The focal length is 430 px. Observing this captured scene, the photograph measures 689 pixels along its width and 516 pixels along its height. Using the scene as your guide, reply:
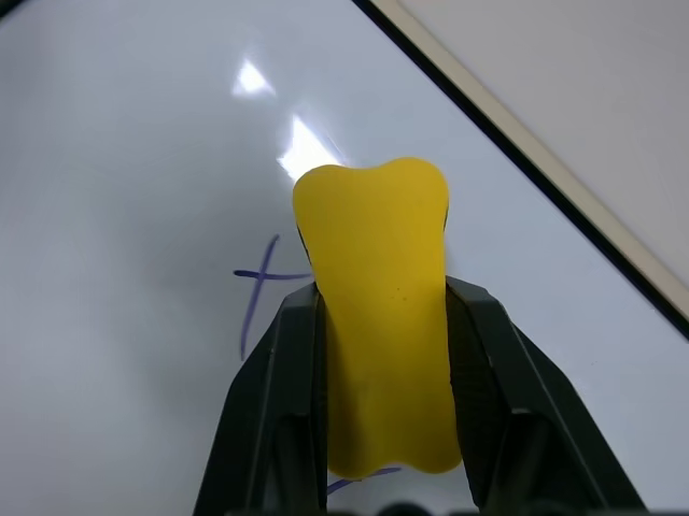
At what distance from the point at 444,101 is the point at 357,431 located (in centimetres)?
10.8

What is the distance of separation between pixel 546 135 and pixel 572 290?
5.3 cm

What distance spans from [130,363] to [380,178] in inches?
4.03

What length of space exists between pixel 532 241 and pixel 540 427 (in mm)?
83

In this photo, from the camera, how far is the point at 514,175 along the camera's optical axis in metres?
0.137

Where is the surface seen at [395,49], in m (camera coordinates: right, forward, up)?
(0.019, 0.144, 0.071)

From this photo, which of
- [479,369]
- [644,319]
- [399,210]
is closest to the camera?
[479,369]

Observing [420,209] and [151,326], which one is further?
[151,326]

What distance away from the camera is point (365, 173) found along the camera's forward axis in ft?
0.310

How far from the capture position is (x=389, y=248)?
92 millimetres

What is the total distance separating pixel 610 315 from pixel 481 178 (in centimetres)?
5.7

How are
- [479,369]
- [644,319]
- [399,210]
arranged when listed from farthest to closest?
[644,319] → [399,210] → [479,369]

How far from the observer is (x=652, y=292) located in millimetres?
130

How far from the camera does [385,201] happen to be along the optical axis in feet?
0.307

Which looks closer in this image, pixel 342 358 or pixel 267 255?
pixel 342 358

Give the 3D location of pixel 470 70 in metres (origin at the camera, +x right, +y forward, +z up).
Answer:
(0.046, 0.147, 0.065)

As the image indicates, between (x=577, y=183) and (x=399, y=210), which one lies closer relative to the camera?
(x=399, y=210)

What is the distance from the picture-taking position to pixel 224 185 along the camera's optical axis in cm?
14.3

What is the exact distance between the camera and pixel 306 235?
93mm

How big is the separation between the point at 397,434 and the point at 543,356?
34mm

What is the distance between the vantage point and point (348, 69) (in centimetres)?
14.4

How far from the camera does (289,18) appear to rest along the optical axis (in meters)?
0.148

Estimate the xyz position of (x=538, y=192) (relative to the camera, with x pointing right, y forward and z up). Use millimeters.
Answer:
(64, 136, 21)
